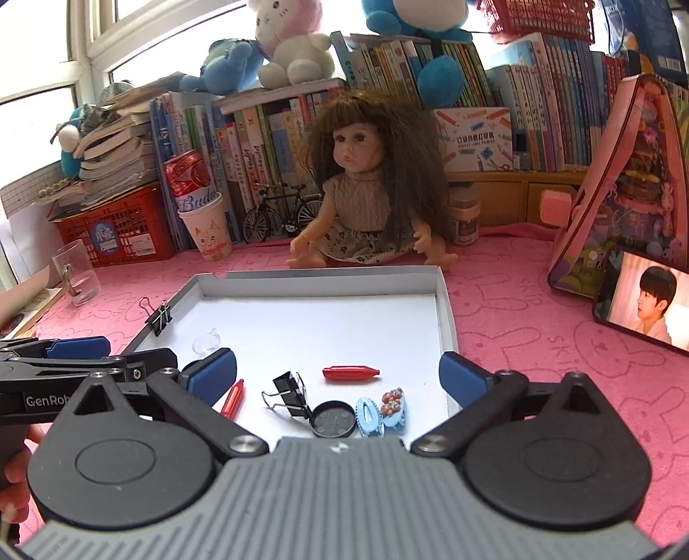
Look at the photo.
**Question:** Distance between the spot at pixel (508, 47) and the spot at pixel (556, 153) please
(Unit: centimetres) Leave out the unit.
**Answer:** 20

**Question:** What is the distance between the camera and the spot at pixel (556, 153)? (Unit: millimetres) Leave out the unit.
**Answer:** 400

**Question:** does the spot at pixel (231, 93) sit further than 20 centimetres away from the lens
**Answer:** Yes.

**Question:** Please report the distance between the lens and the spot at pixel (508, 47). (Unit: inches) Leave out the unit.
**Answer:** 15

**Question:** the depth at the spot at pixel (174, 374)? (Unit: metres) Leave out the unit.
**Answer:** 0.09

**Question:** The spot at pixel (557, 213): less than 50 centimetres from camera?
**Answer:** Yes.

